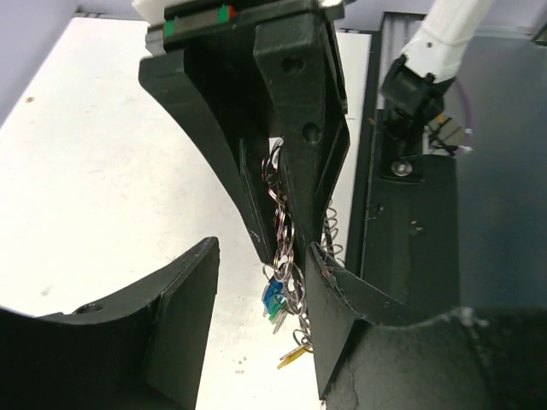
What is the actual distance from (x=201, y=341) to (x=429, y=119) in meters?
0.490

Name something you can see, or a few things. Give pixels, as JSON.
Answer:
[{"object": "yellow key", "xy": [291, 357]}]

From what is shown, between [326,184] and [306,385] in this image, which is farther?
[306,385]

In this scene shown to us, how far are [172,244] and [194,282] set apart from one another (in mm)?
443

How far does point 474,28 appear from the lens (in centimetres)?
39.9

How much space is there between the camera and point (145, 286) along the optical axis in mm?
91

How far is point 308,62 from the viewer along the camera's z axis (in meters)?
0.116

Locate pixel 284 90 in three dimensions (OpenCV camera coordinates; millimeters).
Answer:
(5, -45, 128)

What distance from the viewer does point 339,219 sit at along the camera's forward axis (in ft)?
1.726

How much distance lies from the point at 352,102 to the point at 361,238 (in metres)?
0.268

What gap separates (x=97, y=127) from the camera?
644mm

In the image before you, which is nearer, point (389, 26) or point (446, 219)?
point (446, 219)

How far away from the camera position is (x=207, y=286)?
0.128 metres

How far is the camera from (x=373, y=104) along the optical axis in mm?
618

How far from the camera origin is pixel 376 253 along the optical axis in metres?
0.498

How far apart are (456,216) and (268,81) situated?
0.483 m

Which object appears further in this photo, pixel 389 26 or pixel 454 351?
pixel 389 26

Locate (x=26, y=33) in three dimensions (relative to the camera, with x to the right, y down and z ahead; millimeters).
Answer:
(-516, -368, 698)
